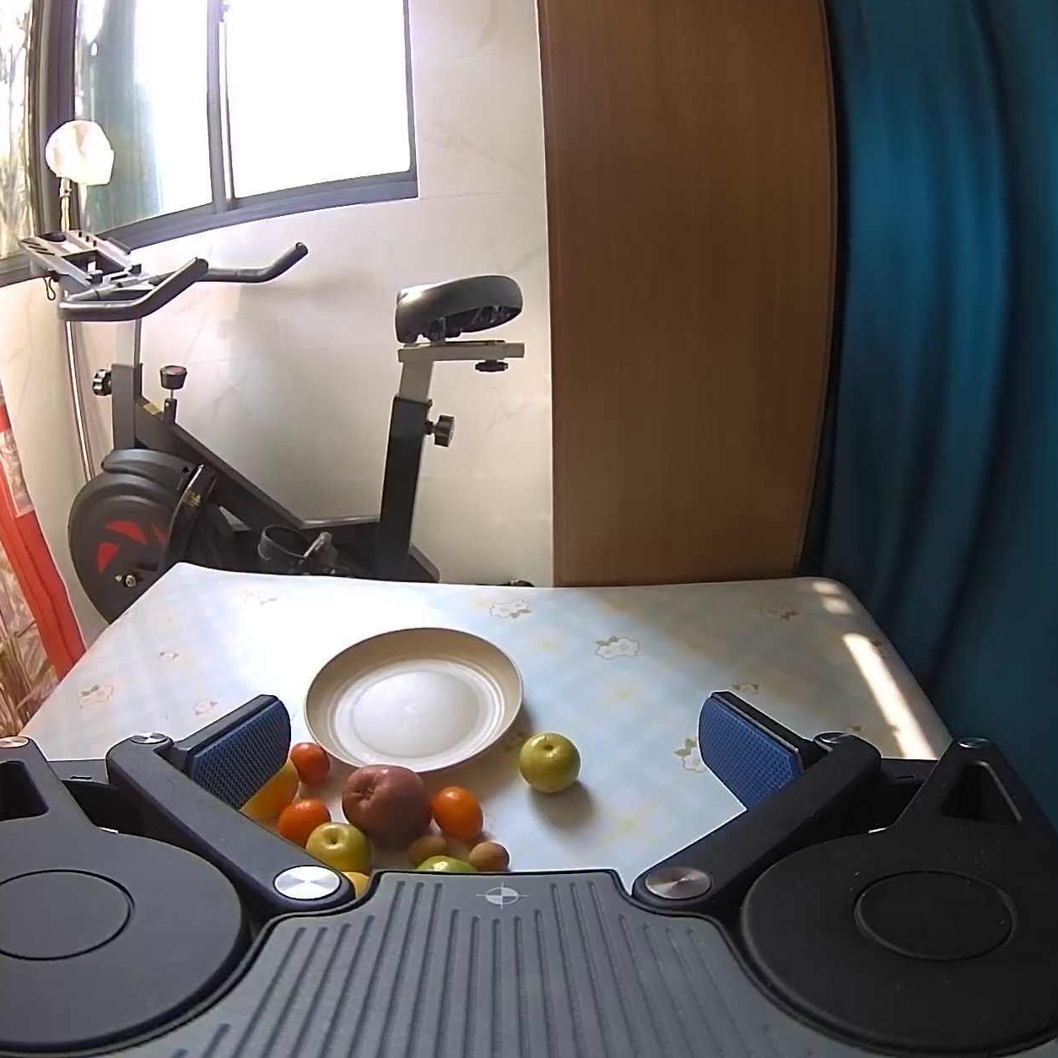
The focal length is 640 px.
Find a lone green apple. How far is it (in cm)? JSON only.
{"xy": [549, 761], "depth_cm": 46.5}
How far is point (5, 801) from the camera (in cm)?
6.7
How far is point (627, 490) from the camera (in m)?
0.707
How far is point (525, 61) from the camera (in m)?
0.931
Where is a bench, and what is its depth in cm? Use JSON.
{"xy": [735, 637], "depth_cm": 64.6}
